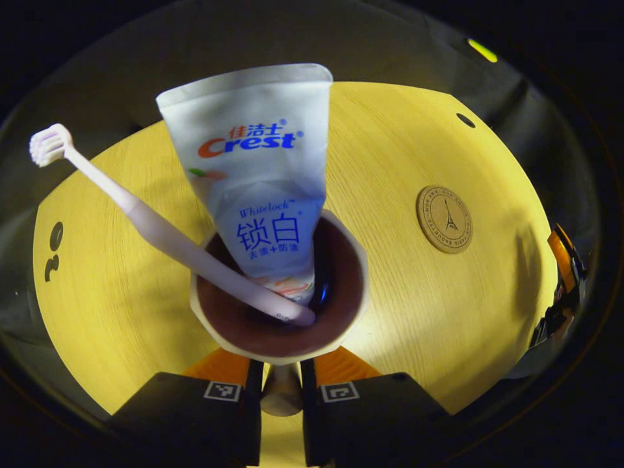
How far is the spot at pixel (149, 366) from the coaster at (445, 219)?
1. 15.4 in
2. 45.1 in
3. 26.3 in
1.

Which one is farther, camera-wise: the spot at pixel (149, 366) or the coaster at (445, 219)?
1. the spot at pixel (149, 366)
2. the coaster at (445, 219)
2.

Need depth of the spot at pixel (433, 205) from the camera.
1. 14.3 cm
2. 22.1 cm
2.

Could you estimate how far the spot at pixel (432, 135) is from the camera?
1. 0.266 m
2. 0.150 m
1.

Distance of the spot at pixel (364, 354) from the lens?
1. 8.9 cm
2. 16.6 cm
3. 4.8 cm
2.

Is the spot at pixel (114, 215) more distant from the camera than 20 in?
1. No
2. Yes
1.

